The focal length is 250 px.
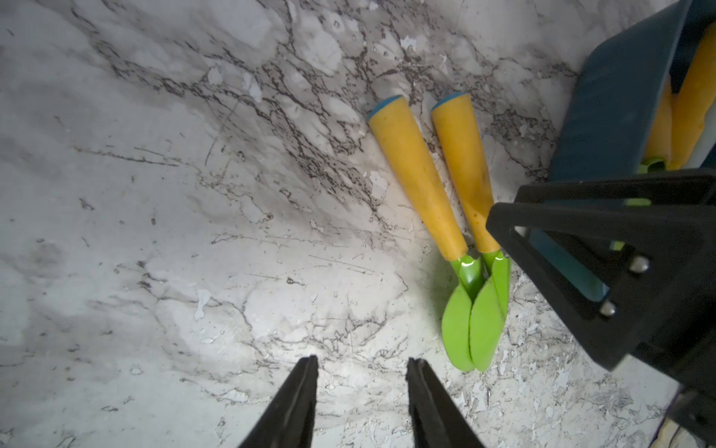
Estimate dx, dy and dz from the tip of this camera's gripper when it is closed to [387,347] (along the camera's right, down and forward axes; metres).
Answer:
(0.019, 0.032, 0.090)

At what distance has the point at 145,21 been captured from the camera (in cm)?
11.9

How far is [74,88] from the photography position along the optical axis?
112 millimetres

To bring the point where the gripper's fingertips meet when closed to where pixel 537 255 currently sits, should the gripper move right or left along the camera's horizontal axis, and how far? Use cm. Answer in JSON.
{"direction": "right", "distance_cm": 9.0}

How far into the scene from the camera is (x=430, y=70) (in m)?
0.175

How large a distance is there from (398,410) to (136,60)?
0.849ft

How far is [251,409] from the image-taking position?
15.5 centimetres

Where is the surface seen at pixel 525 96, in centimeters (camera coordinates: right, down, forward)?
(13.7, -10.3, 20.9)

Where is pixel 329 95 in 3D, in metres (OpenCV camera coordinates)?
(-0.019, -0.075, 0.152)

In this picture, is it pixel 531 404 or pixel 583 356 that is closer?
pixel 531 404

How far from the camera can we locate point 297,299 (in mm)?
158

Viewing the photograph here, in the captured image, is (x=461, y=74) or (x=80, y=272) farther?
(x=461, y=74)

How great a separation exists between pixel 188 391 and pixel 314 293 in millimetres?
84

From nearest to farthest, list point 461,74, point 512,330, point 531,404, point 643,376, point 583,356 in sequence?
point 461,74 < point 512,330 < point 531,404 < point 583,356 < point 643,376

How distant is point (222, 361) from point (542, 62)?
31.8cm

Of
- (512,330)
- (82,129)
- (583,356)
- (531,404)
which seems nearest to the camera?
(82,129)

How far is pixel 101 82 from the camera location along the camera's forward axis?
11.6 centimetres

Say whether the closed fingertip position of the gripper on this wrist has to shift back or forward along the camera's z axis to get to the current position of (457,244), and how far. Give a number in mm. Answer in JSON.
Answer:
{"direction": "forward", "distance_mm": 63}

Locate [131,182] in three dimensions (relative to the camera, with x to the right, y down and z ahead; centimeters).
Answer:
(-11.3, -2.1, 12.3)

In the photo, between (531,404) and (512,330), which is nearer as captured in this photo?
(512,330)

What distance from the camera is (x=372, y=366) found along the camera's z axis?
0.597 feet

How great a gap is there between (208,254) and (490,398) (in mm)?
259

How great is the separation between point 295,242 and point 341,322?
6.0 cm

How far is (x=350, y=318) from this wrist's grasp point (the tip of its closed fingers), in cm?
7.8

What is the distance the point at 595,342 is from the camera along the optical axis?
0.104 meters

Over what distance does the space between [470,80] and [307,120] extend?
12.8 cm

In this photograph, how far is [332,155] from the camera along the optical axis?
0.157m
